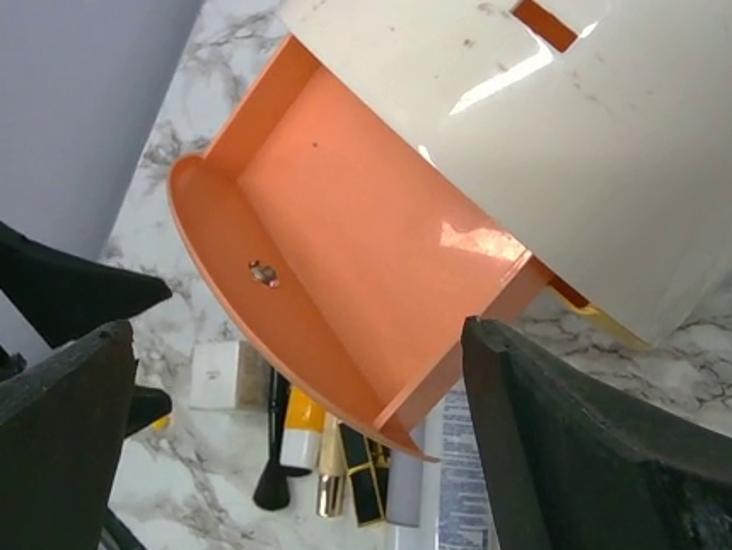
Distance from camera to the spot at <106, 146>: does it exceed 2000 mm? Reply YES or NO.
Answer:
NO
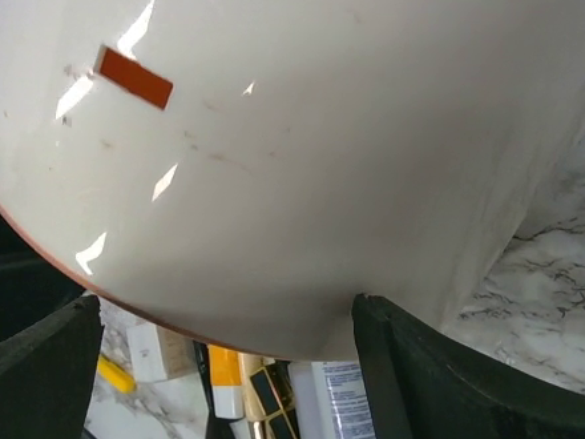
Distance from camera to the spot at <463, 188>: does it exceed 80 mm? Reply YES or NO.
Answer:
YES
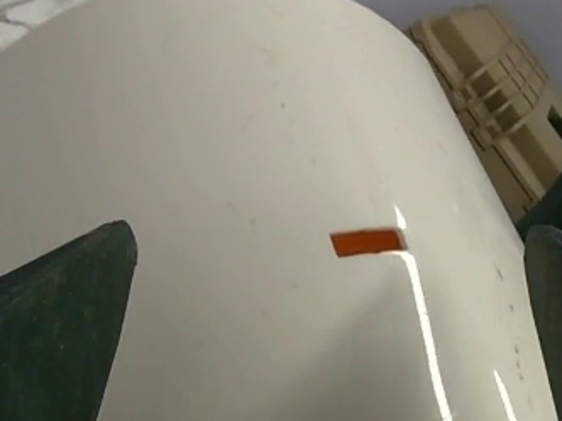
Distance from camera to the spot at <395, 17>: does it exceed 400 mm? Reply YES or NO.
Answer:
YES
